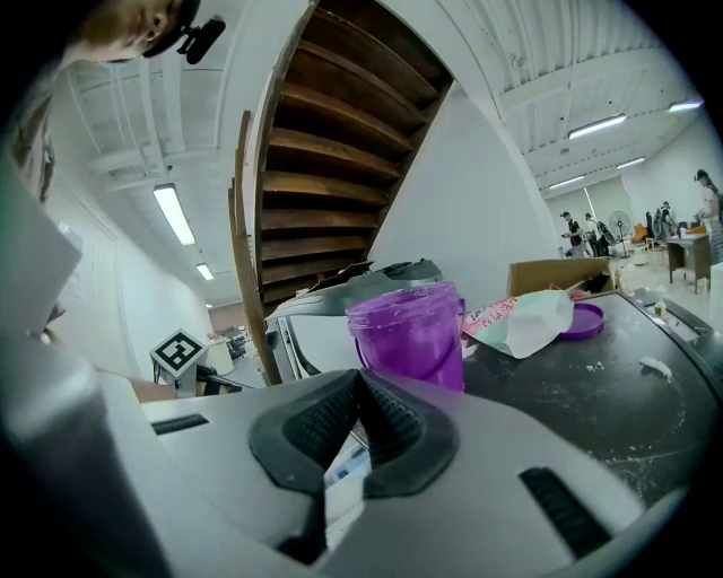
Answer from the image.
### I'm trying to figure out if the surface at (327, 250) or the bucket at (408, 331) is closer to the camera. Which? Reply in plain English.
Comparing how far the surface at (327, 250) and the bucket at (408, 331) are from the camera, the nearer is the bucket at (408, 331).

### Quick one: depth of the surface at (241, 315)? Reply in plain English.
The camera sees the surface at (241, 315) at a depth of 4.26 m.

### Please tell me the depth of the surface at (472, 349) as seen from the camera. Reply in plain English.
Seen from the camera, the surface at (472, 349) lies at a depth of 0.31 m.

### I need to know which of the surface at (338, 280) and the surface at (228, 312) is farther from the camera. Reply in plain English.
Comparing the surface at (228, 312) and the surface at (338, 280), the more distant object is the surface at (228, 312).

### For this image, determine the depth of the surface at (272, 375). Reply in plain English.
Along the camera's viewing axis, the surface at (272, 375) is 1.33 m out.

